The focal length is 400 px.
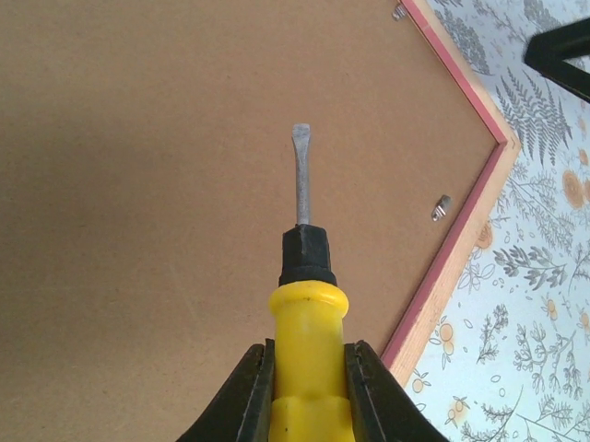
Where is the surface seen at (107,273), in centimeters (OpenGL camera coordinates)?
(-7.6, -2.2, -16.3)

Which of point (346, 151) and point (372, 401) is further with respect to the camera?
point (346, 151)

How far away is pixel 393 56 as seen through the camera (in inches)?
10.88

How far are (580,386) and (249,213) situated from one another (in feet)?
1.079

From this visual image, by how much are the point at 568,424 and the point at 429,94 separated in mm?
283

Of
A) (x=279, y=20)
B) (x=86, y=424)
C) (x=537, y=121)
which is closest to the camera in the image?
(x=86, y=424)

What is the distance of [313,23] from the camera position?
0.805ft

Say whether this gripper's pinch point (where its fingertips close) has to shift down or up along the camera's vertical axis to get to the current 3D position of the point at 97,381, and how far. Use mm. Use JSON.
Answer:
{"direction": "down", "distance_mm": 28}

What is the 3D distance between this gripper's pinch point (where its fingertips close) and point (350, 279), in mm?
128

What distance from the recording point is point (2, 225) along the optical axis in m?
0.148

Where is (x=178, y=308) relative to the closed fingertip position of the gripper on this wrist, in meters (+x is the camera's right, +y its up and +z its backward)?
(-0.054, -0.004, -0.079)

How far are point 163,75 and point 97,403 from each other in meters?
0.146

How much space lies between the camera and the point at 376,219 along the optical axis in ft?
0.787

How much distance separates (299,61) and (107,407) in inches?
7.85

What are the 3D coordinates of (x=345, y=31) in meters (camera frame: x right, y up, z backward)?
(0.033, 0.123, -0.257)

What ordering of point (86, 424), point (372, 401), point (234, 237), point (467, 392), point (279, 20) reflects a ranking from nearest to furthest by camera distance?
point (372, 401), point (86, 424), point (234, 237), point (279, 20), point (467, 392)

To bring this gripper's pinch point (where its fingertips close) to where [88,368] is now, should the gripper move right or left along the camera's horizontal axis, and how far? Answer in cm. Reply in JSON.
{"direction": "left", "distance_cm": 8.2}

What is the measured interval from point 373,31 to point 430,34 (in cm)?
5.4

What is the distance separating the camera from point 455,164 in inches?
11.38

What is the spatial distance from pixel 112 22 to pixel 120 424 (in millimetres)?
174

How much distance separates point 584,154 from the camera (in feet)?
1.405

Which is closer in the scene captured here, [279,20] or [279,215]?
[279,215]

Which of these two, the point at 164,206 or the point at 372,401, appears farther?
the point at 164,206

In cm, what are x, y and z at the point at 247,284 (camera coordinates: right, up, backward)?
(-2.3, -3.1, -19.2)

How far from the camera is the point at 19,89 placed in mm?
160

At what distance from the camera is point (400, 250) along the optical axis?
0.245m

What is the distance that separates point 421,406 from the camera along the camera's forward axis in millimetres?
237
